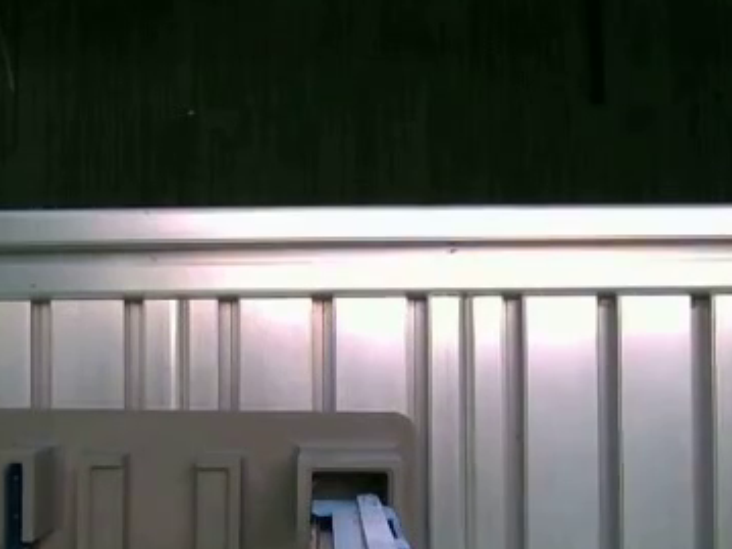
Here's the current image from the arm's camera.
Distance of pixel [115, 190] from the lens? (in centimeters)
113.5 centimeters or so.
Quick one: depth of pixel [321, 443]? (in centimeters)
About 32.3 centimeters.
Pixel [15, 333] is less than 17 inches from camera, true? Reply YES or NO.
YES.
